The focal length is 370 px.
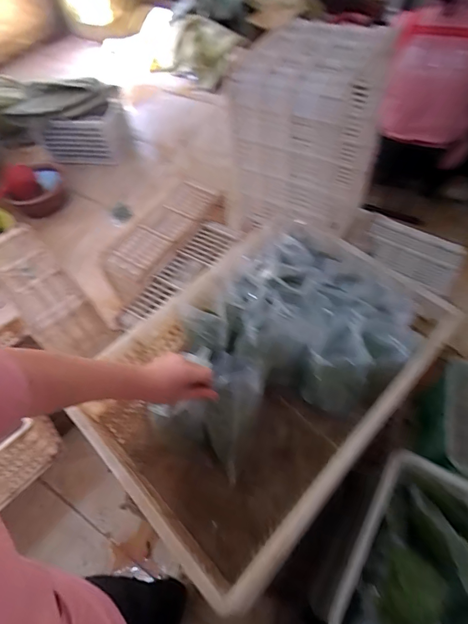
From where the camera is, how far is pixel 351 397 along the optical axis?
706 millimetres

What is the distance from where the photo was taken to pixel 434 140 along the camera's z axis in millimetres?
1585

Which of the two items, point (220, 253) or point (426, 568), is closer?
point (426, 568)

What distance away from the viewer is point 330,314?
2.409 feet

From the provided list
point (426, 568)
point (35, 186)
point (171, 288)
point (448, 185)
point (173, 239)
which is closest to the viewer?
point (426, 568)

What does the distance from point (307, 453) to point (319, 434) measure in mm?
47

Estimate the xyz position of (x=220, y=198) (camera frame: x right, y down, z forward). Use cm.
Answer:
(-4.6, -37.3, 121.2)

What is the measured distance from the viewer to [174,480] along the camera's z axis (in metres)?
0.744

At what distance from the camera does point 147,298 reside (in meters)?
1.031

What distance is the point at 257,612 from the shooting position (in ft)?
3.652

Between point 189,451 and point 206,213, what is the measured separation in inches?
30.73

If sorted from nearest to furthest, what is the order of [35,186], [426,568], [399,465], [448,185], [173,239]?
[426,568], [399,465], [173,239], [448,185], [35,186]

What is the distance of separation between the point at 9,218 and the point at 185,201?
56.75 inches

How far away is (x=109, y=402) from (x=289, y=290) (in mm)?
456

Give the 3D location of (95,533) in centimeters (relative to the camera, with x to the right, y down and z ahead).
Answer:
(-48.0, 77.0, 128.0)

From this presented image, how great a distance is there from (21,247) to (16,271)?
8.7 centimetres

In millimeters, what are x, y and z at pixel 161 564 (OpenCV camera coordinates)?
(-236, 817, 1191)

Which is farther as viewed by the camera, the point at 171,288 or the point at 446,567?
the point at 171,288

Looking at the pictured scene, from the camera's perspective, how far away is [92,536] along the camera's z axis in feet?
4.175

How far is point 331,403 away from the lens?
2.408 ft

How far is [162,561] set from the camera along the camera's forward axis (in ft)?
3.940

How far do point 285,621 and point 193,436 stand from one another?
33.65 inches

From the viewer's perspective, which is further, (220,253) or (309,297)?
(220,253)
